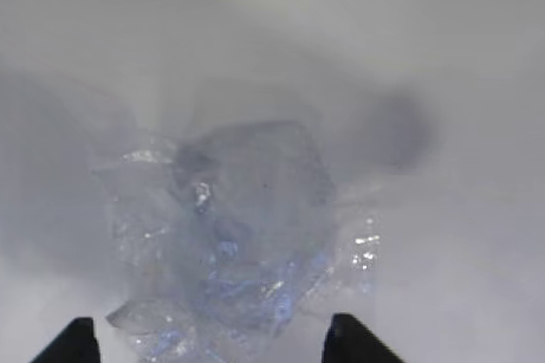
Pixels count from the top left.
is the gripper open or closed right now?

it's open

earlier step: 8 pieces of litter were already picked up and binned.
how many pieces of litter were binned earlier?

8 pieces of litter were binned earlier.

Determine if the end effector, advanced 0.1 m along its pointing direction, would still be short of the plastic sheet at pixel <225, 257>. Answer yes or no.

No

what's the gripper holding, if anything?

nothing

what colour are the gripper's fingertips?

black

